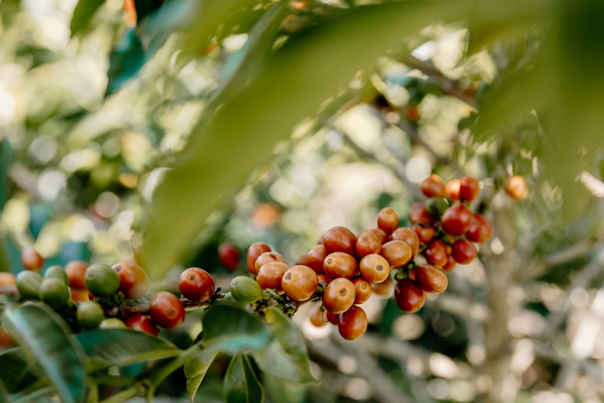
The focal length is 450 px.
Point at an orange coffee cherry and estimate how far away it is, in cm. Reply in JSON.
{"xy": [299, 283], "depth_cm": 18.6}
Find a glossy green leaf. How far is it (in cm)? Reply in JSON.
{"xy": [284, 351], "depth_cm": 16.8}
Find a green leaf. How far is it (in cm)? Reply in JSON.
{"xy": [124, 347], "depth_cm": 15.9}
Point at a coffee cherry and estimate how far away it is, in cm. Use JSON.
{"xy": [196, 284], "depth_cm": 19.6}
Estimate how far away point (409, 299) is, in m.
0.22
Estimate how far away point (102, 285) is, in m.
0.18
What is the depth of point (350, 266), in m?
0.20
